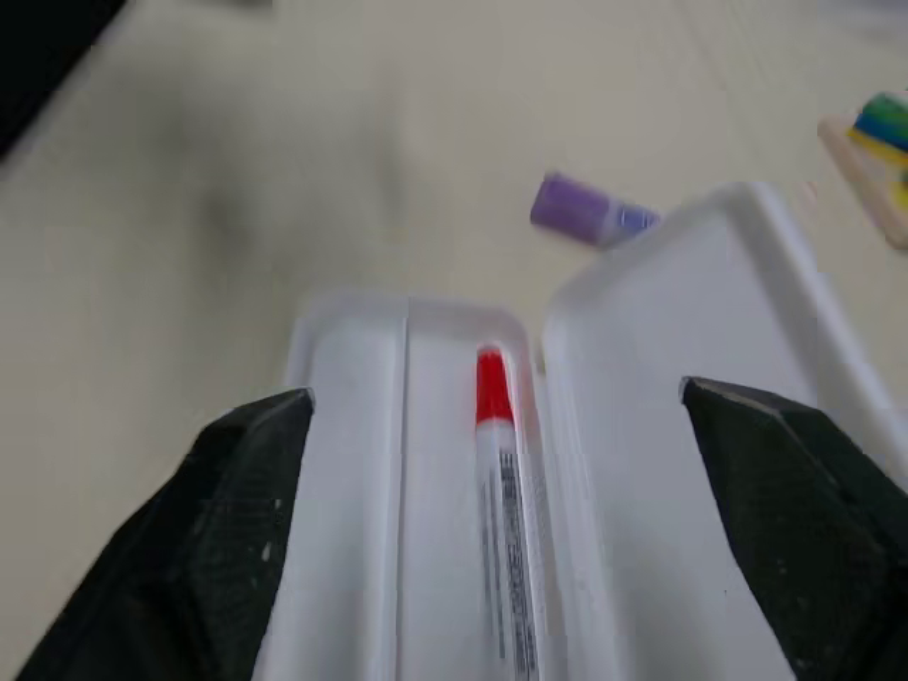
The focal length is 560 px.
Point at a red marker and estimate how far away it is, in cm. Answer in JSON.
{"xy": [508, 602], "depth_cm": 16.0}
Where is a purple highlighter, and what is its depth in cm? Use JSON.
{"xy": [569, 206], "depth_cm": 26.7}
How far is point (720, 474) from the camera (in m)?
0.09
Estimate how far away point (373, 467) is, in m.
0.18
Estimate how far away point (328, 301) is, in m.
0.22
